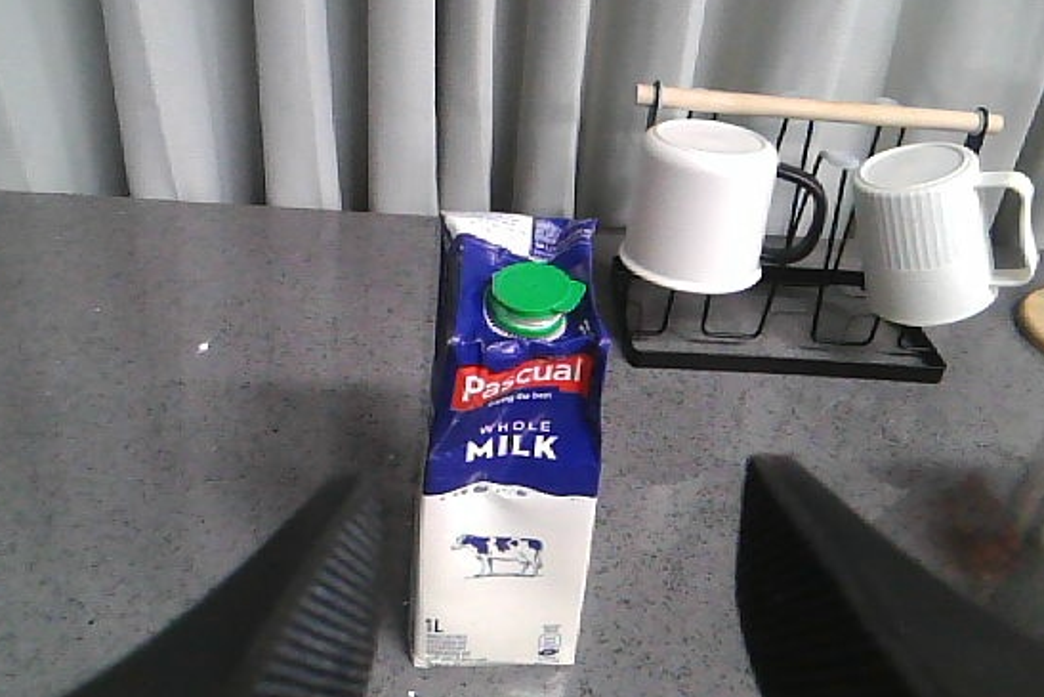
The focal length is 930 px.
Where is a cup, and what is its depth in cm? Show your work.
Pixel: (922, 239)
Edge pixels: (940, 142), (954, 319)
Span in the image = √((954 - 940)² + (319 - 142)²) = 178 px
Actual span ≈ 11.4 cm
Depth = focal length · actual span / span in the image = 930 · 11.4 / 178 = 59.6 cm
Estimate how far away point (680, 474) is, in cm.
55.7
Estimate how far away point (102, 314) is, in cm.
62.6
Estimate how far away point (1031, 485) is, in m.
0.58
